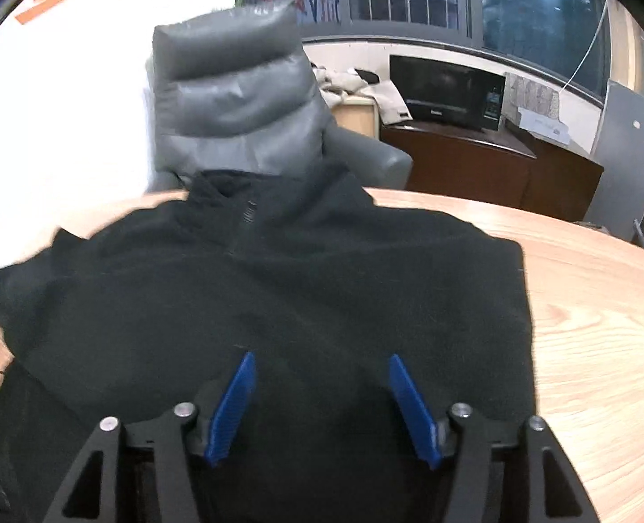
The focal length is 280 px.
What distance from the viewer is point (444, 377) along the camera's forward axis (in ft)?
0.445

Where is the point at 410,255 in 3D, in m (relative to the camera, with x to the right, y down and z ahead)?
(0.066, -0.005, 0.201)

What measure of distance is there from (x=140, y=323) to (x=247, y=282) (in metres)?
0.096

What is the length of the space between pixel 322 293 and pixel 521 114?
4.548 ft

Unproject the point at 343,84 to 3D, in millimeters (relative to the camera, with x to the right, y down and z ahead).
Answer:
(91, -742, 977)

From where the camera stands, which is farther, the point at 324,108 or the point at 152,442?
the point at 324,108

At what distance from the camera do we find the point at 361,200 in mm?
260

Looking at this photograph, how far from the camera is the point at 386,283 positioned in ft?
0.614

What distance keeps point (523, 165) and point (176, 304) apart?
1.257 meters

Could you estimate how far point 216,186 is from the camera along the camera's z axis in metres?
0.309

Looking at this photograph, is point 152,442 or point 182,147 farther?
point 182,147

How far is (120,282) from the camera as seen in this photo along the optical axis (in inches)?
8.41

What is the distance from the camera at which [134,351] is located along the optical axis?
0.163 metres

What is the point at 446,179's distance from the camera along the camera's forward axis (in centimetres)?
104.7

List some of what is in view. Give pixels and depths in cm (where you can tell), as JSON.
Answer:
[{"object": "wooden table", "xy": [601, 336]}, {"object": "grey padded chair", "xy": [243, 104], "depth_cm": 77.8}, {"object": "microwave", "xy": [449, 95], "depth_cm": 88.7}, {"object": "black fleece jacket", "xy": [288, 292], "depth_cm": 19.2}]

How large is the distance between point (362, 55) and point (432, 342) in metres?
1.447

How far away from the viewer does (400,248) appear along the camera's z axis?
8.19 inches

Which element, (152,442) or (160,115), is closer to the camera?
(152,442)
